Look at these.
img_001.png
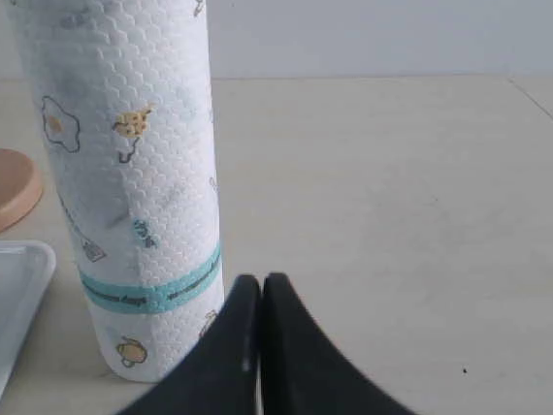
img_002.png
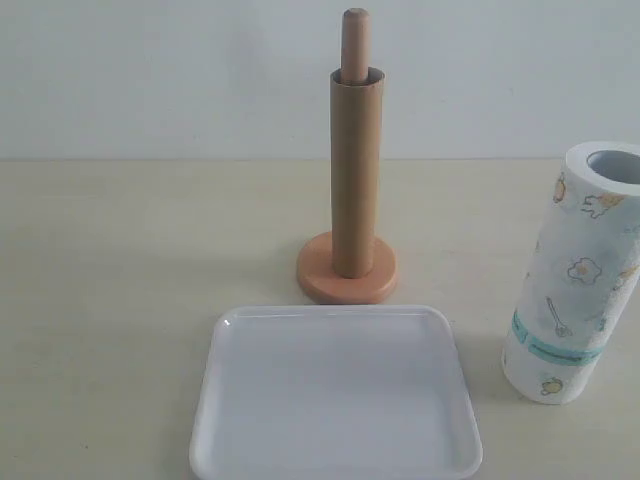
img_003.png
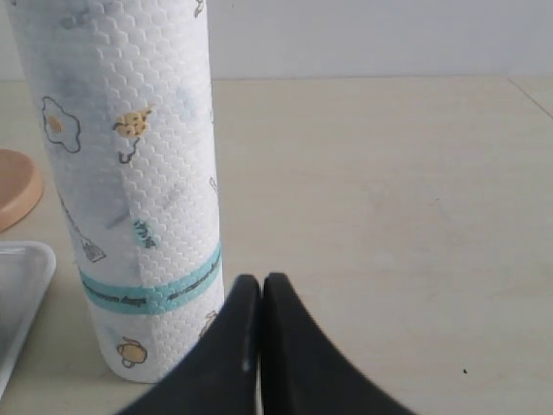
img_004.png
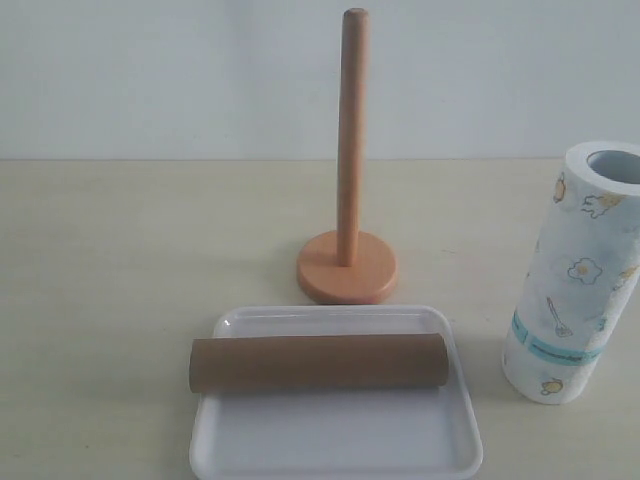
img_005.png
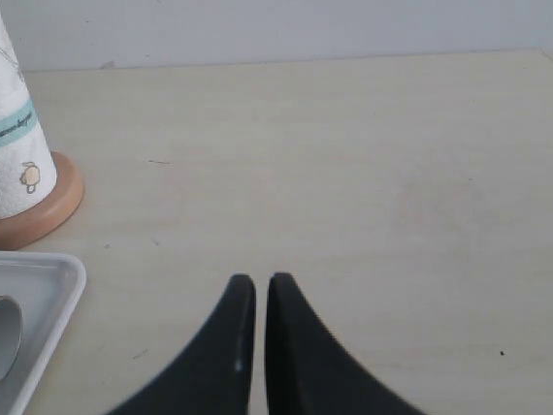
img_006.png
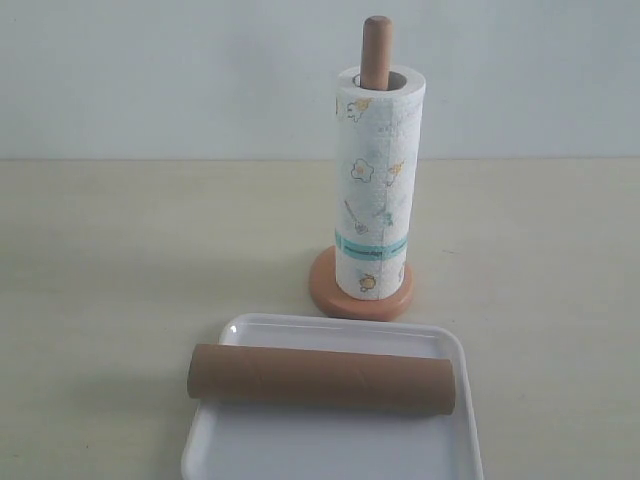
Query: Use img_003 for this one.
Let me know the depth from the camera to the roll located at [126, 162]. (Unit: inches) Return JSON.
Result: {"answer_in": 8.1}
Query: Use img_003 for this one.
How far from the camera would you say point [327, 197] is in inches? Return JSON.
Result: {"answer_in": 17.4}
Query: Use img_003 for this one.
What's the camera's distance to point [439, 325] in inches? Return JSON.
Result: {"answer_in": 13.0}
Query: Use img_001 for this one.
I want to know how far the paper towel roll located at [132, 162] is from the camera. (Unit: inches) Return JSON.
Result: {"answer_in": 8.1}
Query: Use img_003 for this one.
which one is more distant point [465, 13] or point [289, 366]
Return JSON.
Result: {"answer": "point [465, 13]"}
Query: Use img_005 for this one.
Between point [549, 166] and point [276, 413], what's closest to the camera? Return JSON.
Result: {"answer": "point [276, 413]"}
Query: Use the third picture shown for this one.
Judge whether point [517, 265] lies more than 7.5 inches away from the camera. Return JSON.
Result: {"answer": true}
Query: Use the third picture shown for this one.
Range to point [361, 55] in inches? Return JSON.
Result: {"answer_in": 25.3}
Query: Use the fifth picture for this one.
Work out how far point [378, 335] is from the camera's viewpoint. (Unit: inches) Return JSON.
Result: {"answer_in": 12.1}
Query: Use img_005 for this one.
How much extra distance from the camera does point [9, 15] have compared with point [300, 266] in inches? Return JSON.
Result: {"answer_in": 9.7}
